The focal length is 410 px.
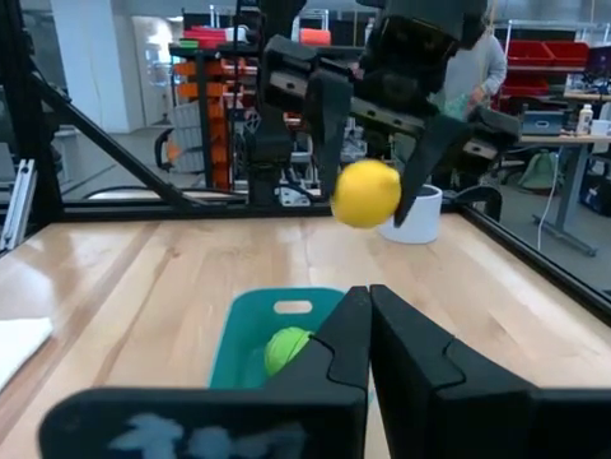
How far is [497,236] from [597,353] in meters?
0.28

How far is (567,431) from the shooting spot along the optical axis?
3.4cm

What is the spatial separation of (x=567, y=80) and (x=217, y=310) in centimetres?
408.6

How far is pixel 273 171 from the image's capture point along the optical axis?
0.72 metres

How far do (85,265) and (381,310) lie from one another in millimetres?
539

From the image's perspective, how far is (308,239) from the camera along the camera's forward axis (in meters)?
0.63

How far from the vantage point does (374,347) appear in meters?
0.09

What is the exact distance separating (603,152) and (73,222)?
3.74 meters

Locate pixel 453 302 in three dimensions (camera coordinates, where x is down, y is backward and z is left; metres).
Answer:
(0.082, -0.453, -0.166)

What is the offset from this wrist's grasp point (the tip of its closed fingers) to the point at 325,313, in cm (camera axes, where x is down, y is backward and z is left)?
(5.8, -27.0, -0.3)

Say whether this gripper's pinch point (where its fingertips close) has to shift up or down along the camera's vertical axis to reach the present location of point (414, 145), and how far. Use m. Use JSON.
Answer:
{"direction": "up", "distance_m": 0.075}

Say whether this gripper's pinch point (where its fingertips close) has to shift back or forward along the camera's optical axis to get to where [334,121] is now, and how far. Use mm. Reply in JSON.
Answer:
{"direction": "forward", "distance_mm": 160}

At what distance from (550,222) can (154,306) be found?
129.47 inches

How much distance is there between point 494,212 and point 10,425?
75.2 centimetres

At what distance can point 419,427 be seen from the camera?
0.06 m

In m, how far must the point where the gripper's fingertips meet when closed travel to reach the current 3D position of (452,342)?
0.04

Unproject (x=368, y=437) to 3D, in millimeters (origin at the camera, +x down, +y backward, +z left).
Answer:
(145, -284, -44)

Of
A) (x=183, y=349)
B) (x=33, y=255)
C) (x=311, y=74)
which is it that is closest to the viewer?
(x=311, y=74)

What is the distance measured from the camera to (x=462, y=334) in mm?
396

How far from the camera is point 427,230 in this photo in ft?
2.01

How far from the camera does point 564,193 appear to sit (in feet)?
9.27

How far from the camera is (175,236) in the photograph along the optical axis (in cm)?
63.4

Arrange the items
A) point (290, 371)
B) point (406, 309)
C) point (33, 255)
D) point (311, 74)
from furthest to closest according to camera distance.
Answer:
point (33, 255)
point (311, 74)
point (406, 309)
point (290, 371)

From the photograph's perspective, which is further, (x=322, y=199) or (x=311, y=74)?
(x=322, y=199)

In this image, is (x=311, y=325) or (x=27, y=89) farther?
(x=27, y=89)

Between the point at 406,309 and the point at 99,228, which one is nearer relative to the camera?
the point at 406,309

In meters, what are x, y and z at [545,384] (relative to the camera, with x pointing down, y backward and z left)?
(0.129, -0.330, -0.200)
